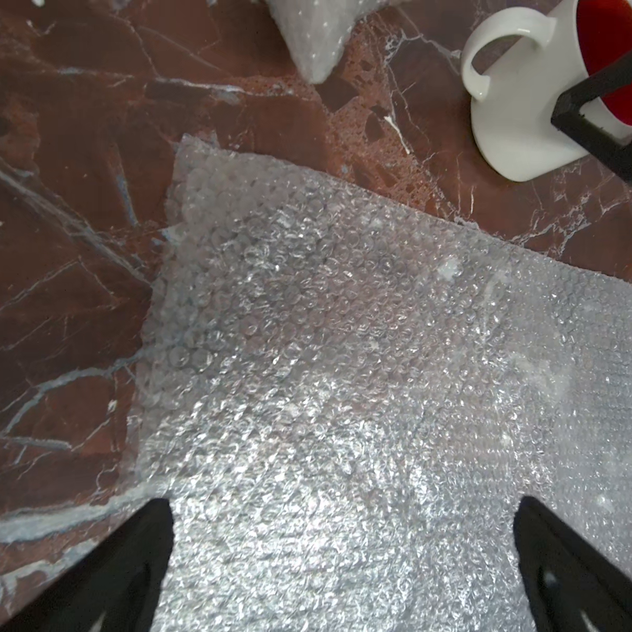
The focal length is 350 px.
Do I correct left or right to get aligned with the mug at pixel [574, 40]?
That's right.
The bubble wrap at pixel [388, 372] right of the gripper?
Yes
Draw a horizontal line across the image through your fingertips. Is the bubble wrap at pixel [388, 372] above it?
Yes.
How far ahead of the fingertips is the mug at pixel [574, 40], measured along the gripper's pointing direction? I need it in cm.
Something like 17.2 centimeters.
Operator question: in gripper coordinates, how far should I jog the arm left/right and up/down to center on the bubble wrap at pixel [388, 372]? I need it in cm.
Go 2.9 centimeters to the right and 4.1 centimeters down.
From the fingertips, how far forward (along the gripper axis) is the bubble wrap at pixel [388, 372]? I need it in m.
Close to 0.118 meters.
